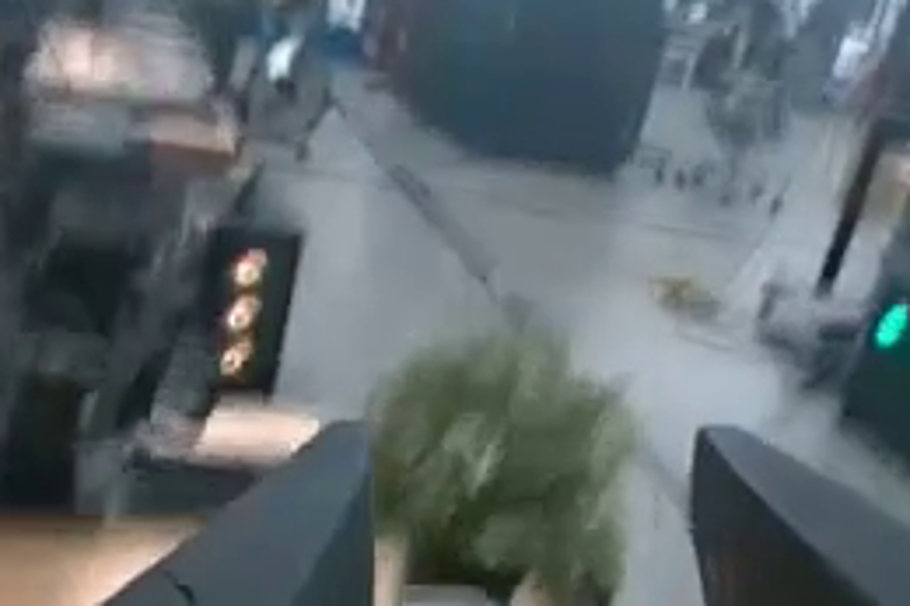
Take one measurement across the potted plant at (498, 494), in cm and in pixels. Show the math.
Real size ≈ 16.1 cm
Endpoints: (491, 596), (510, 331)
Size in the image = √((510 - 491)² + (596 - 331)²) = 266 px
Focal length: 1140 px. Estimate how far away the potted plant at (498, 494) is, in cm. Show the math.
Depth = focal length × real size / size in the image = 1140 × 16.1 / 266 = 69.0 cm
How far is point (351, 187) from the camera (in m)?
5.193
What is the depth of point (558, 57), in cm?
519.1
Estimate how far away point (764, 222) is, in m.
5.257
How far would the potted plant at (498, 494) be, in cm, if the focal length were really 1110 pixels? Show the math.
Depth = focal length × real size / size in the image = 1110 × 16.1 / 266 = 67.2 cm
